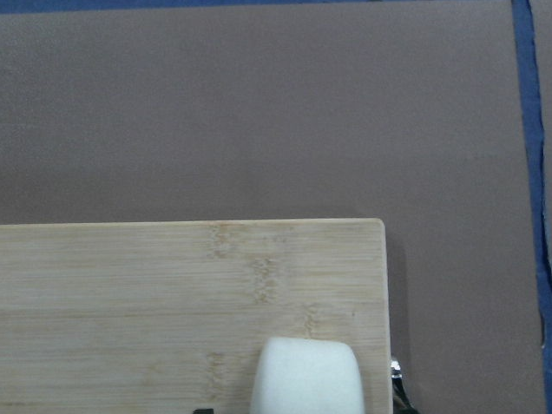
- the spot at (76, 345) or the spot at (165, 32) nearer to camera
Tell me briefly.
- The spot at (76, 345), it seems.
